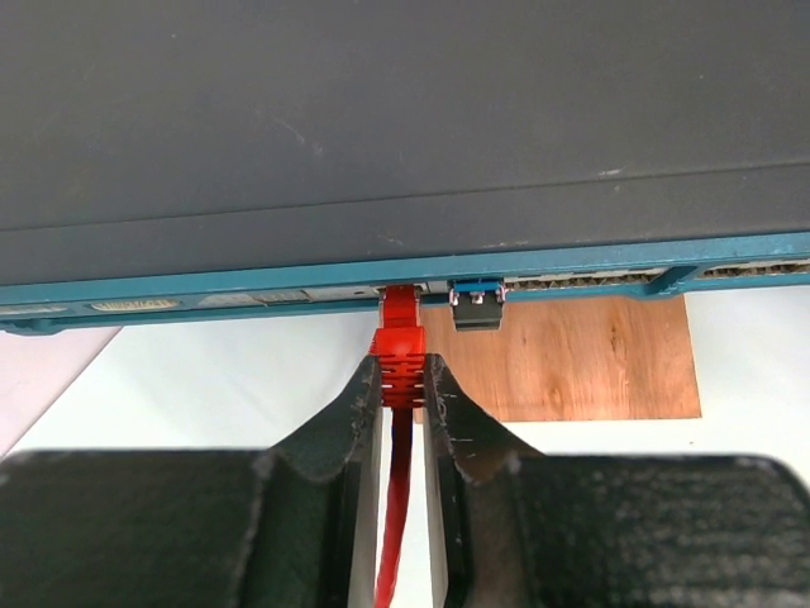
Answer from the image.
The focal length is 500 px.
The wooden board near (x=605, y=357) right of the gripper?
Yes
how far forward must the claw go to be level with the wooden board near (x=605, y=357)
13.5 centimetres
